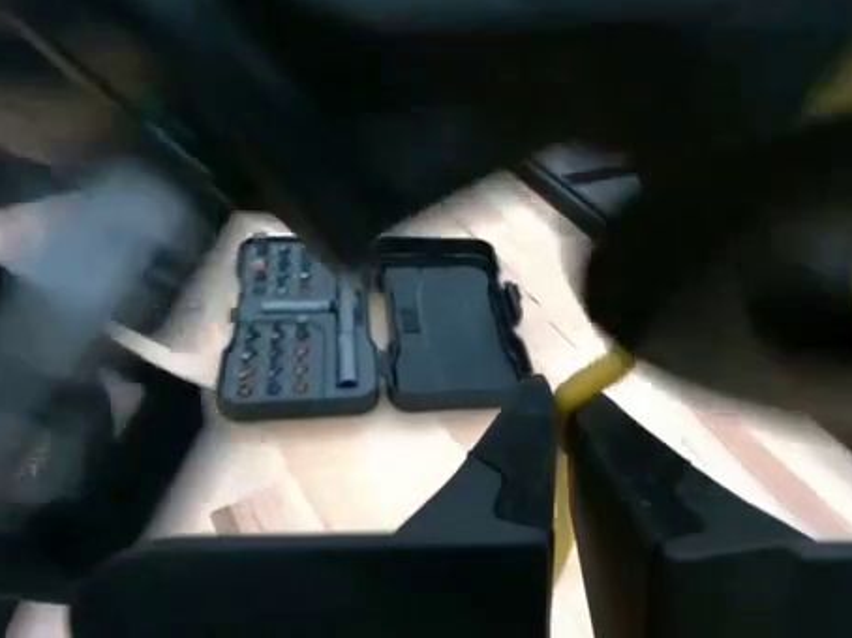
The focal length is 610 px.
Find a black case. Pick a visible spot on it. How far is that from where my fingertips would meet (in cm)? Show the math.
Where the fingertips would meet: pixel (562, 408), depth ~ 10.9 cm
Black case: pixel (453, 363), depth ~ 40.0 cm
Ahead = object depth - fingertip depth = 40.0 - 10.9 = 29.1 cm
Right of the fingertips ~ -4.4 cm
Down from the fingertips ~ 2.0 cm
Straight-line distance = sqrt(ahead**2 + right**2 + down**2) = sqrt(29.1**2 + (-4.4)**2 + 2.0**2) = 29.5 cm
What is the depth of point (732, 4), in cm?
7.1
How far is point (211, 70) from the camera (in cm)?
7.2
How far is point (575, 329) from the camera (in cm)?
45.3
